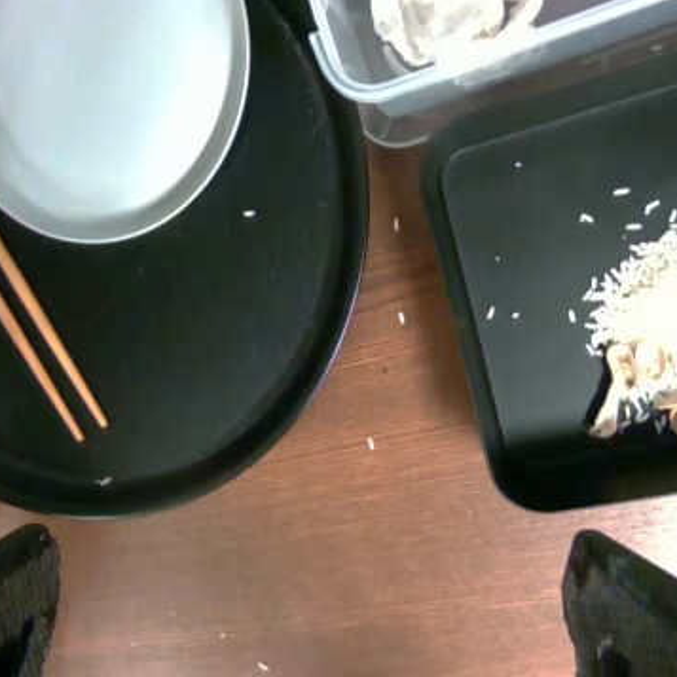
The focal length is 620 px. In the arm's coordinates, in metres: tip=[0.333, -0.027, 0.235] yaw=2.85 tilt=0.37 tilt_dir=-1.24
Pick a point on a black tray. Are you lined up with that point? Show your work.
Black tray: at (201, 310)
Going straight down, the gripper lands at: (409, 342)
Gap right in the image ≈ -0.116 m
Gap up in the image ≈ 0.015 m
Image right, in the arm's axes = (cos(yaw), sin(yaw)) = (cos(2.85), sin(2.85)) = (-0.958, 0.287)
Image up, in the arm's axes = (-sin(yaw), cos(yaw)) = (-0.287, -0.958)
Move = gap right · image right + gap up · image up = -0.116 · (-0.958, 0.287) + 0.015 · (-0.287, -0.958) = (0.107, -0.048) m
Goal = tip + move = (0.333, -0.027) + (0.107, -0.048) = (0.440, -0.075) m
Distance to move = √(0.107² + (-0.048)²) = 0.117 m
Lined up (within 0.02 m)? 0.117 ≥ 0.02, so no
